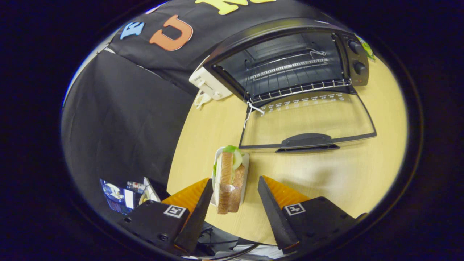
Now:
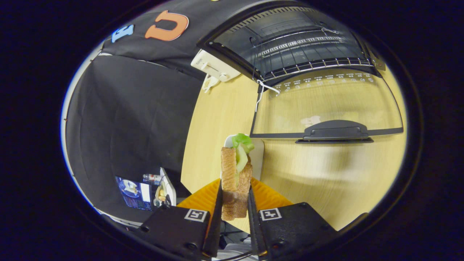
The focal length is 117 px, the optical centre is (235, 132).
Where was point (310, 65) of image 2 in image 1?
[291, 90]
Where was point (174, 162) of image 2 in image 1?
[158, 174]
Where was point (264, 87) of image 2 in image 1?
[252, 108]
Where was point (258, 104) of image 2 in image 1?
[246, 122]
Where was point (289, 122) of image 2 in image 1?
[270, 137]
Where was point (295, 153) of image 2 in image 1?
[276, 161]
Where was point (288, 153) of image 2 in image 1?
[270, 161]
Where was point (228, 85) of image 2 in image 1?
[220, 103]
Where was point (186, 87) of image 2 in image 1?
[177, 101]
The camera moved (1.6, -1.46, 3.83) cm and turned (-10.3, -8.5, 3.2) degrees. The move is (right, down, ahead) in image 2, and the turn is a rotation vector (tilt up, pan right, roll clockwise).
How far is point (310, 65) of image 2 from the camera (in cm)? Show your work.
Same point in image 1: (291, 90)
Lens distortion: too large to triangulate
Depth by eye ~ 14.6 cm
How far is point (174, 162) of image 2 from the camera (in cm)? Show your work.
Same point in image 1: (158, 174)
Lens distortion: too large to triangulate
Depth by eye ~ 86.0 cm
